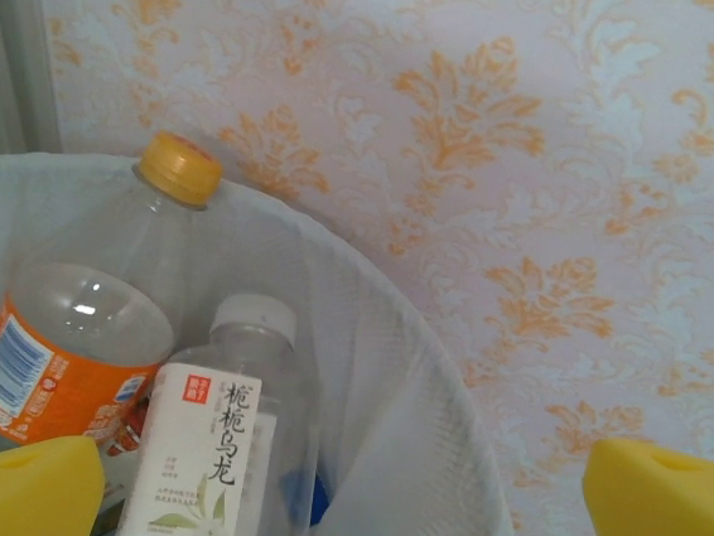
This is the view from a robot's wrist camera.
What's the camera's distance to pixel x=526, y=77? Answer in a sentence. Answer: That's 17.5 cm.
Order pixel x=529, y=326 and pixel x=443, y=1 by distance to the camera: which is closest? Answer in a sentence. Answer: I'd say pixel x=443, y=1.
In this picture, how far from the camera is pixel x=252, y=58? Answer in a sentence. Answer: It's roughly 20.8 cm from the lens.
Which sits in front relative to the camera, pixel x=570, y=117 or pixel x=135, y=223? Answer in a sentence. Answer: The nearer one is pixel x=570, y=117.
